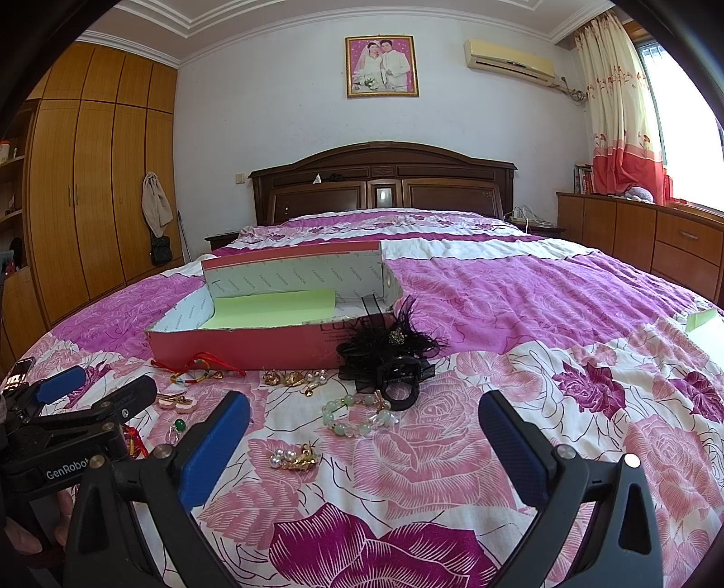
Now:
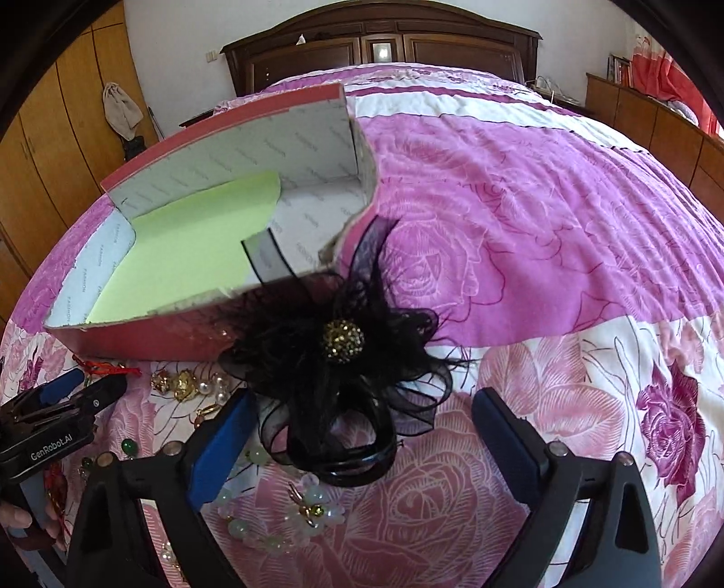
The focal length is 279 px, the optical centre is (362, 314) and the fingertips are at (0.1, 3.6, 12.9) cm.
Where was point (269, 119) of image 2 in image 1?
[337, 256]
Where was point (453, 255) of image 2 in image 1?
[437, 329]
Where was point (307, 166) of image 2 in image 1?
[353, 289]
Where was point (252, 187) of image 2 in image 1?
[317, 297]
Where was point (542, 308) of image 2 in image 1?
[484, 343]
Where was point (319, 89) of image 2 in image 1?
[368, 242]
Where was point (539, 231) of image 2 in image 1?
[485, 316]
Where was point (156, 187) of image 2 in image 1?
[246, 280]
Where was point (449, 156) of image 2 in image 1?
[435, 285]
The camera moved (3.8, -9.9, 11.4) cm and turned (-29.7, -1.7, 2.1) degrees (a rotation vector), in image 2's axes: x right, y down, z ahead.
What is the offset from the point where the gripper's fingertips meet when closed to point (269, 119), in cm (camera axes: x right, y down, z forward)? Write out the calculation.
Same point in image 1: (337, 256)
Lens distortion: too large to triangulate
Depth by eye ≈ 15.7 cm
Right of the camera ≈ -6.7 cm
Down from the camera ≈ -14.2 cm
From the fingertips = (right, down, depth) − fingertips = (-6.7, -14.2, 15.7) − (0.1, 3.6, 12.9) = (-6.8, -17.8, 2.8) cm
Between the fingers? no
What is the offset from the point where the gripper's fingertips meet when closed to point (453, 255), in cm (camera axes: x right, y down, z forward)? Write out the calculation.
Same point in image 1: (437, 329)
Lens distortion: small
Corrected for the turn = (437, 329) rotated by (29.7, 1.7, -2.1) degrees = (453, 170)
Parallax in y = 170 − 255 = -85 px
Pixels from centre = 170 − 314 = -144 px
Depth = (focal length × move down − pixels from centre × move ahead) ÷ parallax = (279 × (-9.9) − (-144) × 11.4) ÷ (-85) = (-2762.1 − (-1641.6)) ÷ (-85) = -1120.5 ÷ (-85) = 13.2 cm
Right of the camera ≈ 4.5 cm
Down from the camera ≈ -3.0 cm
From the fingertips = (right, down, depth) − fingertips = (4.5, -3.0, 13.2) − (0.1, 3.6, 12.9) = (4.4, -6.6, 0.3) cm
Between the fingers? no
